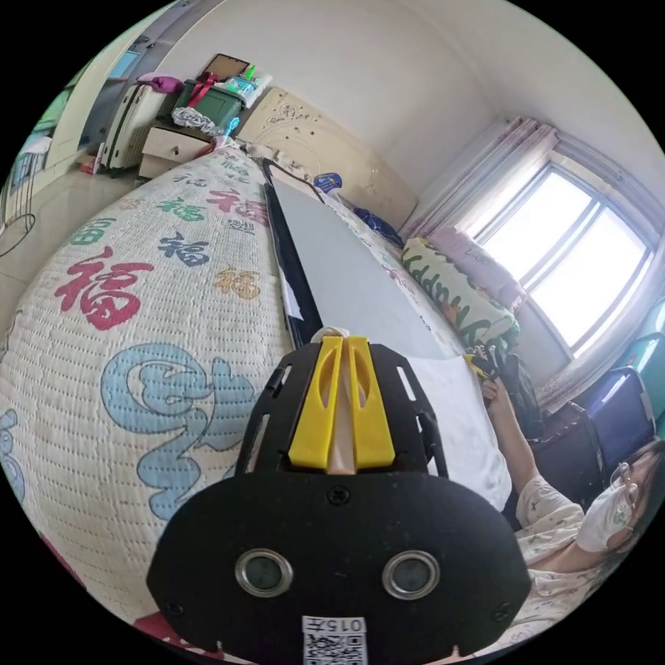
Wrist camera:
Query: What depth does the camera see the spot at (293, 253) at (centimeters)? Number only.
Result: 48.0
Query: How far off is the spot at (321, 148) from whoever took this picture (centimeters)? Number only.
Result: 164.7
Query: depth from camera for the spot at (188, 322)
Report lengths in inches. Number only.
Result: 8.8
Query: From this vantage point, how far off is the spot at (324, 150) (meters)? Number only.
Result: 1.674
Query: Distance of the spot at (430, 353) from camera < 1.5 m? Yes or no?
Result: yes
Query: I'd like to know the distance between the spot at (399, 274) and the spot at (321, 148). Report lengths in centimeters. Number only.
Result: 171.0
